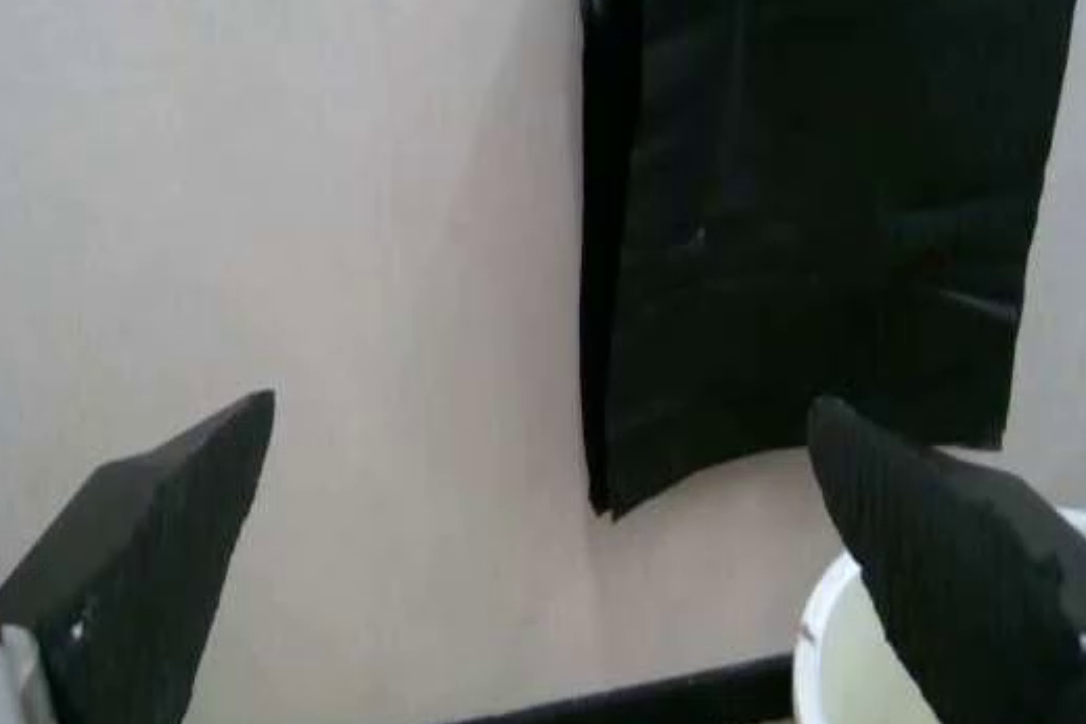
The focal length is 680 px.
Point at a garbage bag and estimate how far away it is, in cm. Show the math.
Position in the image: (825, 86)
Edge pixels: (584, 212), (1034, 212)
Size in the image = 1034 - 584 = 450 px
True size ≈ 30.2 cm
Distance from the camera = focal length × true size / size in the image = 680 × 30.2 / 450 = 45.6 cm
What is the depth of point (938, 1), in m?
0.402
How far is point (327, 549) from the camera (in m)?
0.523
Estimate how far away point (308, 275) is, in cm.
46.0
